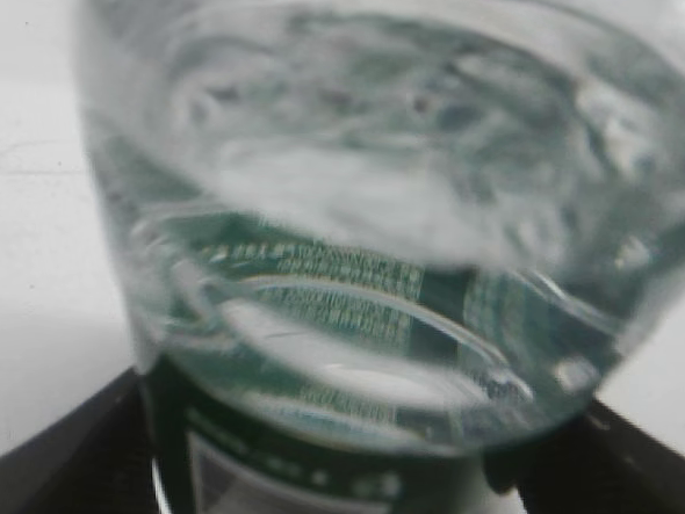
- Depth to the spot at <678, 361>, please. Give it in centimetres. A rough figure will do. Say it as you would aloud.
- Eighteen centimetres
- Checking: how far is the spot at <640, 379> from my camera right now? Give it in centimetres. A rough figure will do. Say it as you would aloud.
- Seventeen centimetres
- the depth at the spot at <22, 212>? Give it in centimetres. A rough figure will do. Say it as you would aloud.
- Nineteen centimetres
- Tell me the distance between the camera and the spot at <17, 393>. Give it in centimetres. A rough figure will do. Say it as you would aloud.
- Fourteen centimetres
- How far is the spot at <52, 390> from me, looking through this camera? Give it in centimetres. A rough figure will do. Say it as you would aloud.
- Fourteen centimetres
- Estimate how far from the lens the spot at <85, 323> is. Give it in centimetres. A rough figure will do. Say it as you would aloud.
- Sixteen centimetres
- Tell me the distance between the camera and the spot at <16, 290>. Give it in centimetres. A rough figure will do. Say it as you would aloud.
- Seventeen centimetres
